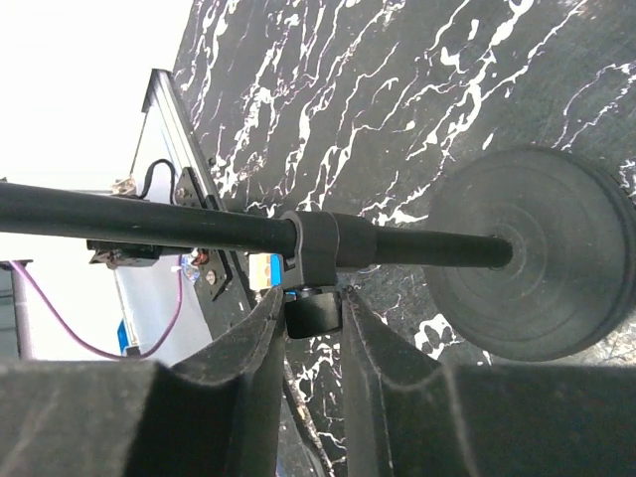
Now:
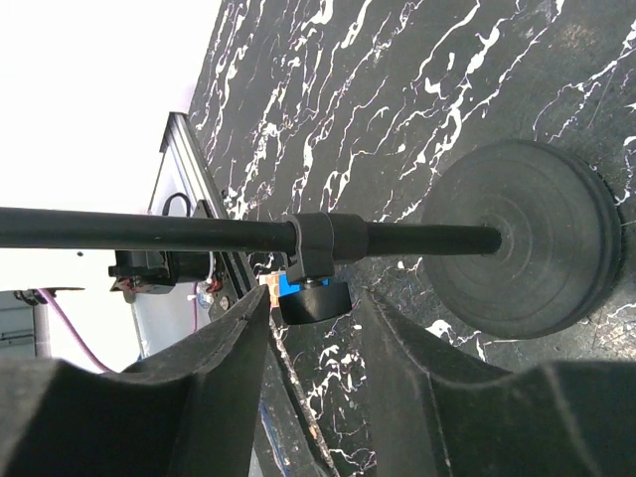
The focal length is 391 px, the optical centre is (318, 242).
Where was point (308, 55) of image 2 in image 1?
[308, 12]
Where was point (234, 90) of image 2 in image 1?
[223, 48]
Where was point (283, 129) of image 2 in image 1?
[278, 96]
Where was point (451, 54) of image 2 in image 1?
[474, 21]
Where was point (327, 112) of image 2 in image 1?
[327, 80]
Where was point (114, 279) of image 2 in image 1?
[93, 252]
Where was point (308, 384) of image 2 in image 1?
[298, 366]
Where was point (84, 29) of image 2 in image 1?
out of view
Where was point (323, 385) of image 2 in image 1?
[314, 368]
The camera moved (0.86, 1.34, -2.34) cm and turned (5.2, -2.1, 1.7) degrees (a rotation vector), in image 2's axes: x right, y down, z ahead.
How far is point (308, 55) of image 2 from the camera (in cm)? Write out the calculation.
In image 1: (308, 12)
Lens distortion: small
Corrected for the turn = (308, 12) rotated by (-5.2, 2.1, -1.7) degrees = (316, 58)
Shift in x = 316 - 308 = 8 px, too small to triangulate
Estimated depth ≈ 39.1 cm
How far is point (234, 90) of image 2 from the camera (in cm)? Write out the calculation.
In image 1: (223, 48)
Lens distortion: small
Corrected for the turn = (223, 48) rotated by (-5.2, 2.1, -1.7) degrees = (237, 94)
Shift in y = 94 - 90 = 4 px, too small to triangulate
Estimated depth ≈ 52.3 cm
